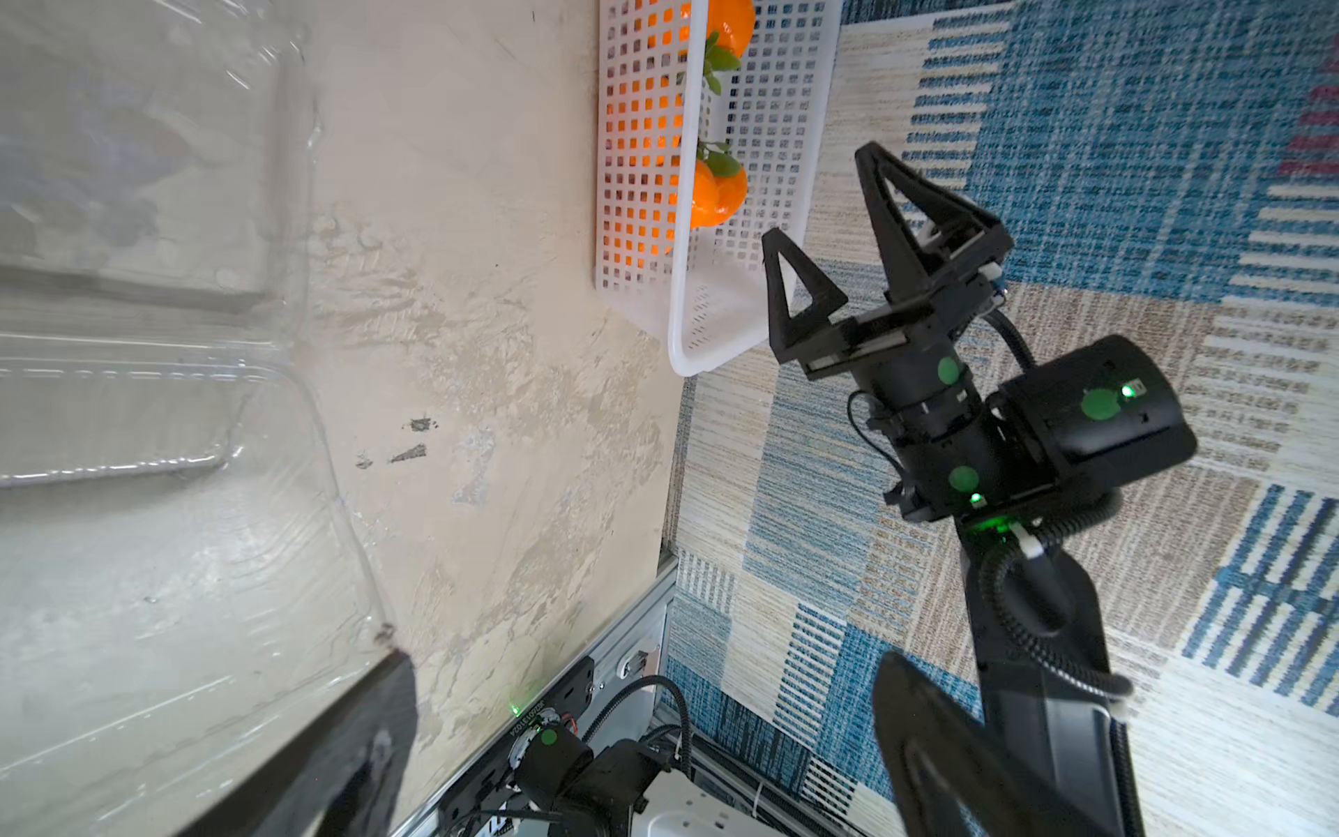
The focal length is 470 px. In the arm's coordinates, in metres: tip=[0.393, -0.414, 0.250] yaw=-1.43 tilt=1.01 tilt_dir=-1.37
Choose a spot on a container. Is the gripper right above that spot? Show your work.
Container: at (192, 617)
Where the gripper would land: (214, 411)
Error right in the picture ≈ -0.034 m
Error up in the picture ≈ -0.088 m
Picture right, in the arm's axes = (cos(yaw), sin(yaw)) = (cos(-1.43), sin(-1.43)) = (0.140, -0.990)
Picture up, in the arm's axes = (-sin(yaw), cos(yaw)) = (0.990, 0.140)
Move = error right × picture right + error up × picture up = -0.034 × (0.140, -0.990) + (-0.088) × (0.990, 0.140) = (-0.092, 0.021) m
Target = tip + move = (0.393, -0.414) + (-0.092, 0.021) = (0.301, -0.393) m
Distance to move = √((-0.092)² + 0.021²) = 0.094 m
Lined up (within 0.02 m)? 0.094 ≥ 0.02, so no
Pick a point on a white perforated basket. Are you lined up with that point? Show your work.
White perforated basket: at (667, 298)
Where the gripper would land: (214, 411)
Error right in the picture ≈ 0.229 m
Error up in the picture ≈ 0.016 m
Picture right, in the arm's axes = (cos(yaw), sin(yaw)) = (cos(-1.43), sin(-1.43)) = (0.140, -0.990)
Picture up, in the arm's axes = (-sin(yaw), cos(yaw)) = (0.990, 0.140)
Move = error right × picture right + error up × picture up = 0.229 × (0.140, -0.990) + 0.016 × (0.990, 0.140) = (0.048, -0.224) m
Target = tip + move = (0.393, -0.414) + (0.048, -0.224) = (0.441, -0.638) m
Distance to move = √(0.048² + (-0.224)²) = 0.229 m
Lined up (within 0.02 m)? 0.229 ≥ 0.02, so no
